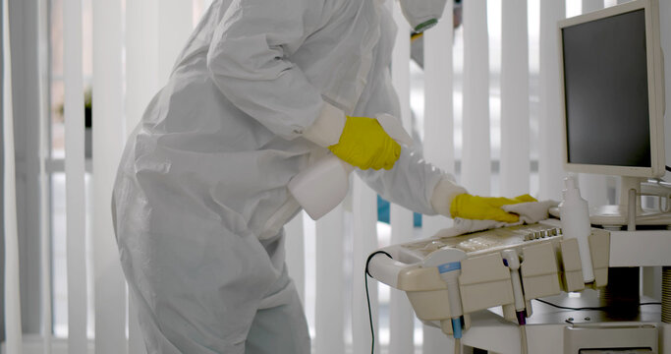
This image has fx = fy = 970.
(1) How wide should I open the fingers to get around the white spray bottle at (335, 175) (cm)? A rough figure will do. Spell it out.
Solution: Nine centimetres.
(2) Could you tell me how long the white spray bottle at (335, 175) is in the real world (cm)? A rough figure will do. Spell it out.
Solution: Twenty-eight centimetres.
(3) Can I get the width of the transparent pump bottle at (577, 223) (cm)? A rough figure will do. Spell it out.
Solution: Five centimetres.
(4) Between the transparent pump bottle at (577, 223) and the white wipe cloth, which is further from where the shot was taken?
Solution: The white wipe cloth.
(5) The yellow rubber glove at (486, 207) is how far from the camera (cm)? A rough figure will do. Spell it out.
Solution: Two hundred twenty-two centimetres.
